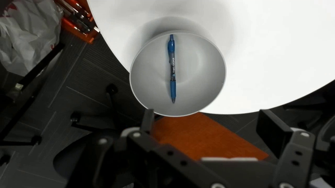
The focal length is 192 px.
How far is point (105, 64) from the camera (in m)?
1.121
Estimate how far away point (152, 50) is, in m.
0.373
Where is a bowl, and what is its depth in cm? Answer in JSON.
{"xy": [203, 76], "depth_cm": 40.6}
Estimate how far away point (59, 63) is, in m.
1.094
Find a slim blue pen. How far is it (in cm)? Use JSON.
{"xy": [172, 69], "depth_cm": 39.5}
